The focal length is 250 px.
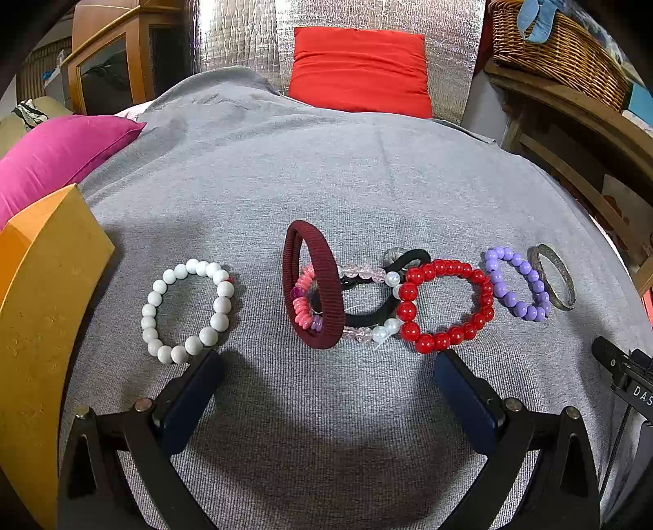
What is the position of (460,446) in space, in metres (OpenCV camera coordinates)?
(0.057, 0.071, 0.078)

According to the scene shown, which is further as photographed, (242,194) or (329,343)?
(242,194)

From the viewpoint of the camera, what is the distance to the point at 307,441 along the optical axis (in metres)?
0.08

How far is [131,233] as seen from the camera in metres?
0.16

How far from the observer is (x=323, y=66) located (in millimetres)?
501

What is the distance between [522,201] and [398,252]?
0.23 meters

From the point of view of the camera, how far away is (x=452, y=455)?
0.08 meters

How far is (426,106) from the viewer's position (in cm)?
52.7

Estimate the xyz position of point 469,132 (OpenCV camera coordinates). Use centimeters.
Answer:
(34.7, -35.6, 45.4)

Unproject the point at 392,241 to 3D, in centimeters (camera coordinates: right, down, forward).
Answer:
(4.2, -2.5, 15.4)

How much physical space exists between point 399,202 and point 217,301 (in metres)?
0.15

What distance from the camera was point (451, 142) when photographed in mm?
339

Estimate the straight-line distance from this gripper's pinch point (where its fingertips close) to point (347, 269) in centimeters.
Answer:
4.2

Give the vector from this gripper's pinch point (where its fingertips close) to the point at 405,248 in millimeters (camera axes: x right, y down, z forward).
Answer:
(50, -55, 20)

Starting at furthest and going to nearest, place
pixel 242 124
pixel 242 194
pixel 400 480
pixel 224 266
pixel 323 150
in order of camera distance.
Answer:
1. pixel 242 124
2. pixel 323 150
3. pixel 242 194
4. pixel 224 266
5. pixel 400 480

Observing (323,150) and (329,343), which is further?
(323,150)

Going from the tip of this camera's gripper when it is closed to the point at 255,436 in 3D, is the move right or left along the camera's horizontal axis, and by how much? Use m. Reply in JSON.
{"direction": "left", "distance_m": 0.028}

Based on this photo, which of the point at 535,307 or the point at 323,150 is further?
the point at 323,150

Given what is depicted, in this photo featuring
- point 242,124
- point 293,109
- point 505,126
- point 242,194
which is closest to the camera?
point 242,194

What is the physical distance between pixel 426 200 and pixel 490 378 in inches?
5.87

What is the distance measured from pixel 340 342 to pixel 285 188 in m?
0.14

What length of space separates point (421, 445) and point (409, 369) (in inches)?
1.40

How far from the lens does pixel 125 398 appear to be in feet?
0.29

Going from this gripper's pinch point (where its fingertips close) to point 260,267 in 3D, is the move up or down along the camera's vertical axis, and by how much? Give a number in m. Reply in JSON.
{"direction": "up", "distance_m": 0.042}

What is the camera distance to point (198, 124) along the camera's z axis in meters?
0.32

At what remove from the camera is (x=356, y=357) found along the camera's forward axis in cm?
10.7

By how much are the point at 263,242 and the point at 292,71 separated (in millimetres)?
673
